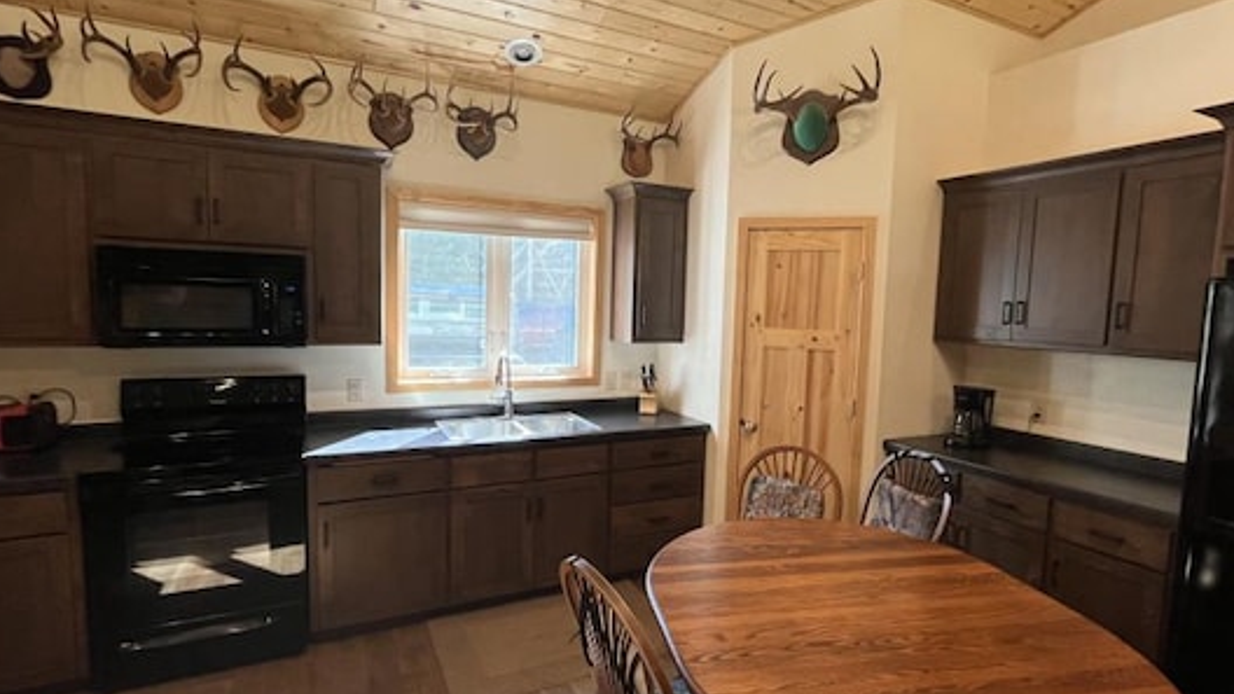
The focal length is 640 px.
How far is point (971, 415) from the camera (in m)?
3.14
